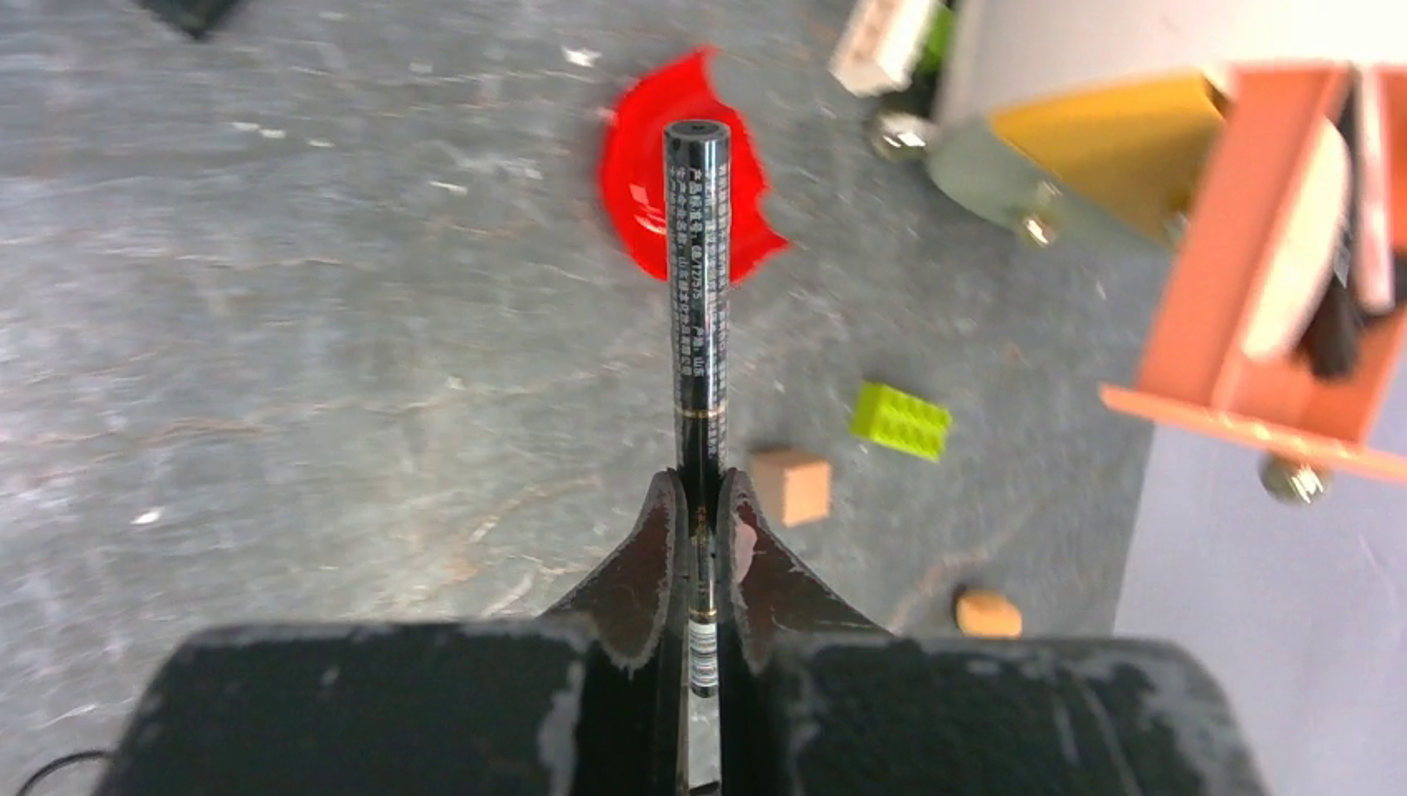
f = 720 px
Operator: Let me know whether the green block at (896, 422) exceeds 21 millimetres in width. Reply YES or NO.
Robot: YES.
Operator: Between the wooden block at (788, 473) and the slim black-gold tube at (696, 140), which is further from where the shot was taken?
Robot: The wooden block.
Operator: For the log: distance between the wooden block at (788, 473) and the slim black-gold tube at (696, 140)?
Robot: 269 millimetres.
